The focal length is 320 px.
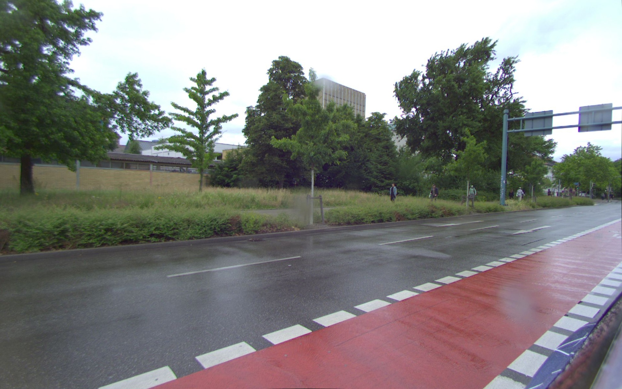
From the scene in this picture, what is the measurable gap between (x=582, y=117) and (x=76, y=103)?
31.4 meters

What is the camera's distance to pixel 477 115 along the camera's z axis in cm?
3461

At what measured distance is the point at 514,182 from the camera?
45.1 meters

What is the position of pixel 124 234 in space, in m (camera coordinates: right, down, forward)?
(-4.55, 1.06, 8.05)

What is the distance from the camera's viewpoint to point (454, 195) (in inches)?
1318

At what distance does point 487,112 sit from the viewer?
3397 cm

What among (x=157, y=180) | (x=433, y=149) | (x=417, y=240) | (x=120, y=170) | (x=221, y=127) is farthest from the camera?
(x=433, y=149)

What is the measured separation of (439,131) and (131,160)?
31677 millimetres

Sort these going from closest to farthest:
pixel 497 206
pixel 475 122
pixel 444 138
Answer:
pixel 497 206 < pixel 475 122 < pixel 444 138

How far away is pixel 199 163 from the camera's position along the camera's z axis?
20573mm

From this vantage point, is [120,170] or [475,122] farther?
[475,122]

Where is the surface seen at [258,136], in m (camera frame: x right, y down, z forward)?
(-3.58, -3.88, 23.76)

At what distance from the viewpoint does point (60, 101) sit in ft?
58.0

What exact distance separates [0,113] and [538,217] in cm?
2771

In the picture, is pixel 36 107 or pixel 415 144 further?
pixel 415 144

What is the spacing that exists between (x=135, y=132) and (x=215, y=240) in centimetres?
1182

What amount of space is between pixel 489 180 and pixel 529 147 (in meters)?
12.8

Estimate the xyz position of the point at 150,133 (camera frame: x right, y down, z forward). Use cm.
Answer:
(-893, -313, 1835)

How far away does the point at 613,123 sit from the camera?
21627 mm

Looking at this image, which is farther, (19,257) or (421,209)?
(421,209)

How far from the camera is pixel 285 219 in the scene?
12.7 m

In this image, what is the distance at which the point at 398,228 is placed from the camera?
13095 millimetres

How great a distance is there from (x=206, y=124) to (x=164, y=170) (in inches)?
424
